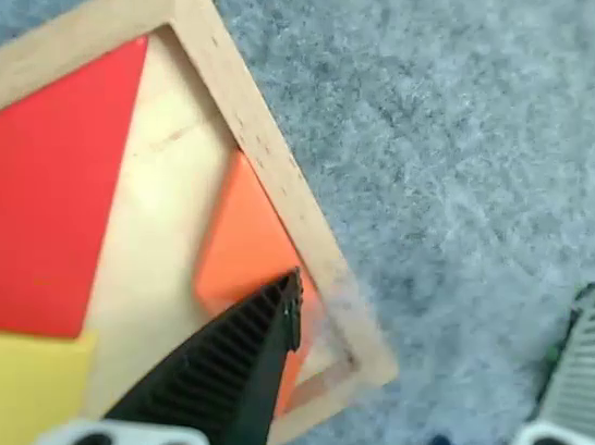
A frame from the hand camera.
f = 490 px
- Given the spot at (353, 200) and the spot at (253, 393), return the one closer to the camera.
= spot at (253, 393)
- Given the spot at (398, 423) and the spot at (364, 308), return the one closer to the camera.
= spot at (364, 308)
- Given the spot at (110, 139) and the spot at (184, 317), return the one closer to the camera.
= spot at (110, 139)
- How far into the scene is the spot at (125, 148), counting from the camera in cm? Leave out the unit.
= 10.9
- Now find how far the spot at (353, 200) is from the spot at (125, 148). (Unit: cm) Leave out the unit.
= 5.7
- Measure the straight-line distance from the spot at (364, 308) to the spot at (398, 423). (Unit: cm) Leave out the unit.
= 4.8
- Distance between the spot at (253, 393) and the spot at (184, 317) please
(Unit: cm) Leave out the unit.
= 3.7
